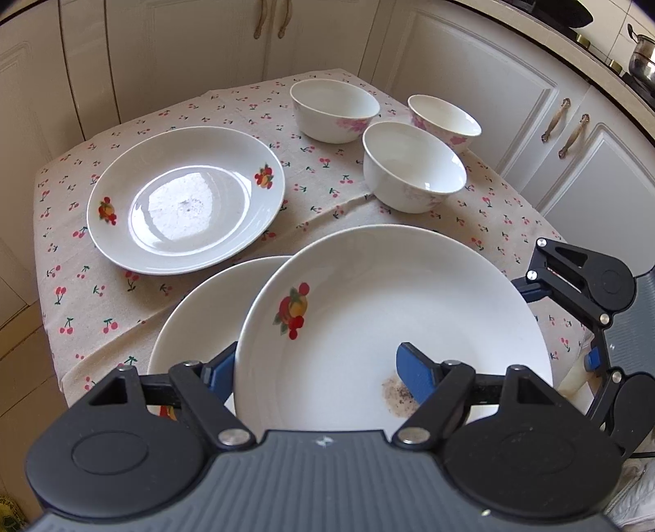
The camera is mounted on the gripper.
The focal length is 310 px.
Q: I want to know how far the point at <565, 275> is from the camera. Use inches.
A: 6.6 inches
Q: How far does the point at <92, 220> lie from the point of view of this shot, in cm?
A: 19.9 centimeters
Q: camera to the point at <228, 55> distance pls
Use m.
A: 0.544 meters
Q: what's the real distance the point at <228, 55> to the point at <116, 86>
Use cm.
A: 26.7 centimeters
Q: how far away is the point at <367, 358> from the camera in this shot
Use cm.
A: 16.0 centimeters
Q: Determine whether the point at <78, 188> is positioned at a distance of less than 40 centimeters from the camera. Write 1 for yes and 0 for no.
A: 1
